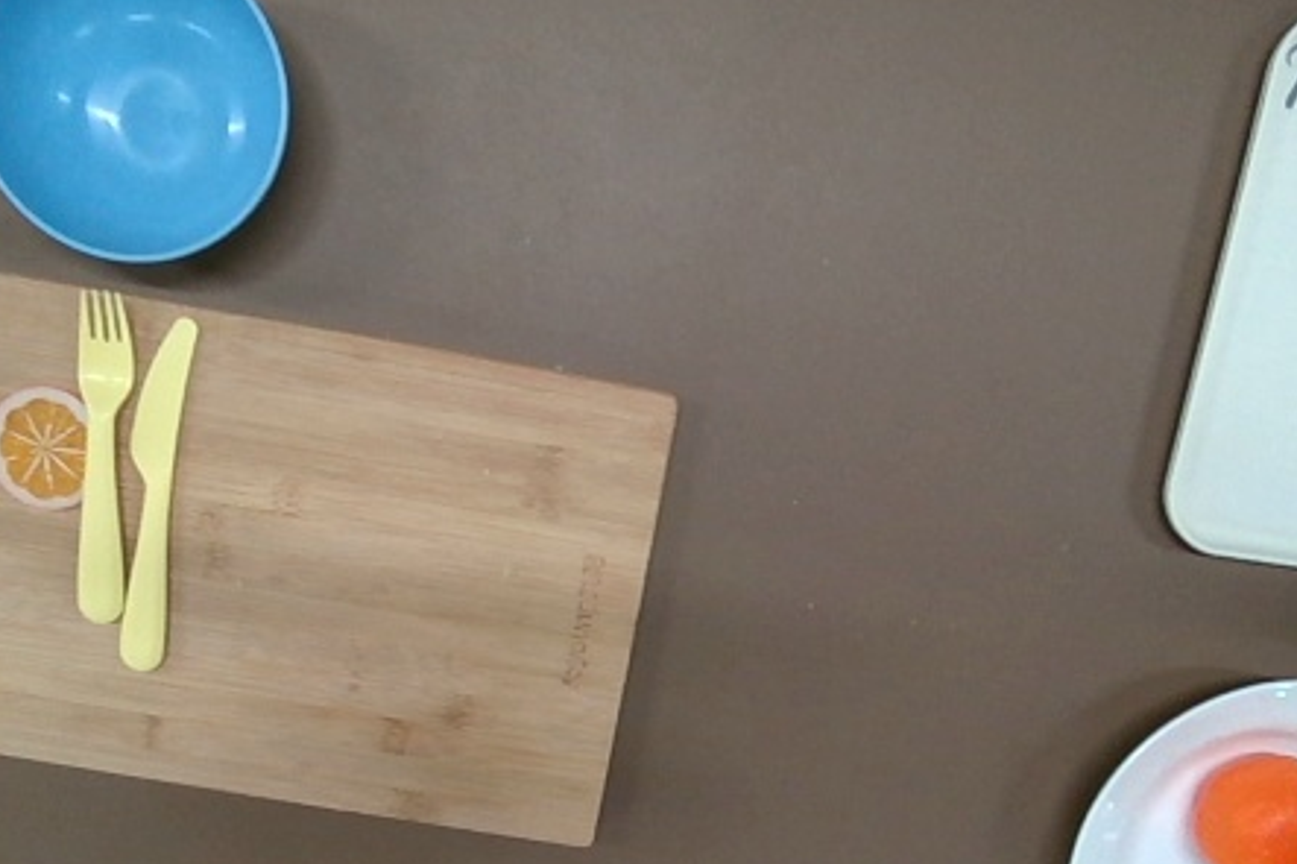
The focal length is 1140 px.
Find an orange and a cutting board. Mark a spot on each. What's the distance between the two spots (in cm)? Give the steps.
Orange: pixel (1275, 824), depth ≈ 56.5 cm
Cutting board: pixel (417, 525), depth ≈ 55.8 cm
Offset across the image ≈ 45.4 cm
Depth offset = 56.5 − 55.8 = 0.7 cm
Straight-line distance = √(offset across the image² + depth offset²) = √(45.4² + 0.7²) = 45.4 cm
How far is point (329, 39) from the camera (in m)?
0.524
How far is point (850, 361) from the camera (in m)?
0.562
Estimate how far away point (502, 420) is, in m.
0.549
